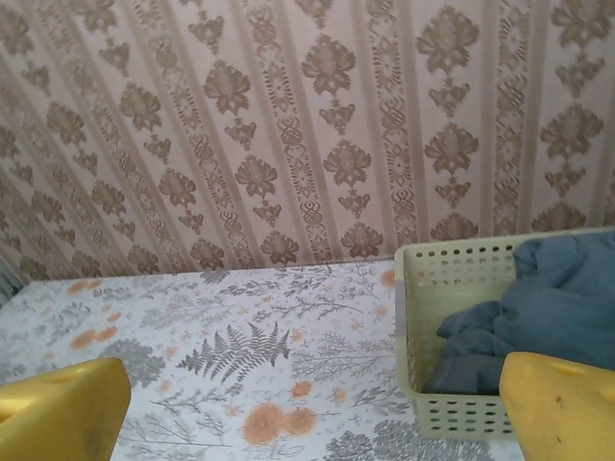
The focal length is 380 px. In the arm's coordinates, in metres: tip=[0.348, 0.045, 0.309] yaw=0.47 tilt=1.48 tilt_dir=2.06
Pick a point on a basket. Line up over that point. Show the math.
Basket: pixel (443, 278)
Going straight down, the gripper lands: below the image
Gap right in the image ≈ 0.117 m
Gap up in the image ≈ 0.316 m
Image right, in the arm's axes = (cos(yaw), sin(yaw)) = (cos(0.47), sin(0.47)) = (0.892, 0.453)
Image up, in the arm's axes = (-sin(yaw), cos(yaw)) = (-0.453, 0.892)
Move = gap right × image right + gap up × image up = 0.117 × (0.892, 0.453) + 0.316 × (-0.453, 0.892) = (-0.039, 0.335) m
New position = tip + move = (0.348, 0.045) + (-0.039, 0.335) = (0.309, 0.380) m
Length of the move = √((-0.039)² + 0.335²) = 0.337 m
Lined up already (within 0.02 m)? 0.337 ≥ 0.02, so no
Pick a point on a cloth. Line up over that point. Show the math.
Cloth: pixel (555, 311)
Going straight down, the gripper lands: below the image
Gap right in the image ≈ 0.180 m
Gap up in the image ≈ 0.187 m
Image right, in the arm's axes = (cos(yaw), sin(yaw)) = (cos(0.47), sin(0.47)) = (0.892, 0.453)
Image up, in the arm's axes = (-sin(yaw), cos(yaw)) = (-0.453, 0.892)
Move = gap right × image right + gap up × image up = 0.180 × (0.892, 0.453) + 0.187 × (-0.453, 0.892) = (0.076, 0.248) m
New position = tip + move = (0.348, 0.045) + (0.076, 0.248) = (0.424, 0.293) m
Length of the move = √(0.076² + 0.248²) = 0.259 m
Lined up already (within 0.02 m)? 0.259 ≥ 0.02, so no
